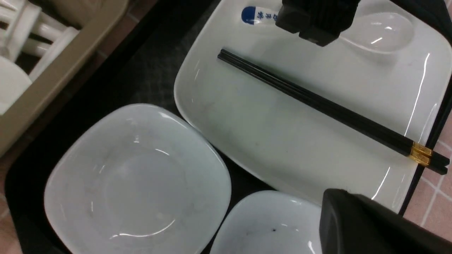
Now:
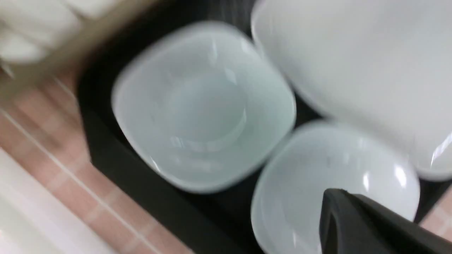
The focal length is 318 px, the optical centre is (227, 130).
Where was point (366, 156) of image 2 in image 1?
[306, 212]
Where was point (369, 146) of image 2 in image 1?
[306, 201]
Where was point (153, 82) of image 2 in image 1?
[87, 173]
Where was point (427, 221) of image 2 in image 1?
out of view
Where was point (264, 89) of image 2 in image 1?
[198, 164]
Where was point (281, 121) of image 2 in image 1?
[218, 192]
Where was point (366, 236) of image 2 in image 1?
on the gripper
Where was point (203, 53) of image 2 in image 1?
[135, 137]
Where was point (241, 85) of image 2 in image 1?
[176, 162]
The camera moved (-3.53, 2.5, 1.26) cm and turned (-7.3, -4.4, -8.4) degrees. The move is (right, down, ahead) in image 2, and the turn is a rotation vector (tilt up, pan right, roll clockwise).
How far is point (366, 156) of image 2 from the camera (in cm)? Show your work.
Same point in image 1: (306, 212)
Lens distortion: small
Corrected for the turn = (306, 212) rotated by (7.3, 4.4, 8.4) degrees = (320, 184)
Disparity in x = 320 - 366 = -46 px
Pixels from centre = 320 - 227 = 93 px
Depth = (focal length × move right - pixels from centre × move ahead) / disparity = (318 × (-3.53) - 93 × 1.26) / (-46) = (-1122.54 - 117.18) / (-46) = -1239.72 / (-46) = 27.0 cm
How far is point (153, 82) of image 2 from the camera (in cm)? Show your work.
Same point in image 1: (87, 173)
Lens distortion: small
Corrected for the turn = (87, 173) rotated by (7.3, 4.4, 8.4) degrees = (114, 113)
Disparity in x = 114 - 153 = -39 px
Pixels from centre = 114 - 227 = -113 px
Depth = (focal length × move right - pixels from centre × move ahead) / disparity = (318 × (-3.53) - (-113) × 1.26) / (-39) = (-1122.54 - (-142.38)) / (-39) = -980.16 / (-39) = 25.1 cm
